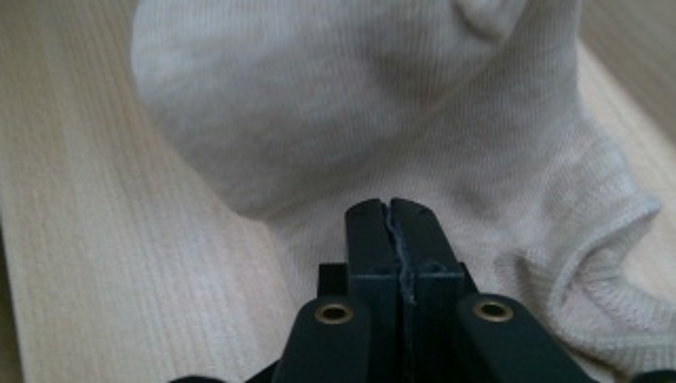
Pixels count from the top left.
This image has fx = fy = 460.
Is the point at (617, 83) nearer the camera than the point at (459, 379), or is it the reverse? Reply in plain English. Looking at the point at (617, 83) and the point at (459, 379), the camera sits closer to the point at (459, 379).
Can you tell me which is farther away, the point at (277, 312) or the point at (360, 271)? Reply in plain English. Of the point at (277, 312) and the point at (360, 271), the camera is farther from the point at (277, 312).
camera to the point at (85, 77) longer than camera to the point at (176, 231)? yes
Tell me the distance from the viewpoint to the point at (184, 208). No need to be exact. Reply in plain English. Relative to the camera, the point at (184, 208) sits at a depth of 5 inches.
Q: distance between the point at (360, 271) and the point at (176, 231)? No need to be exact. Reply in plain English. The estimated distance from the point at (176, 231) to the point at (360, 271) is 3 inches.
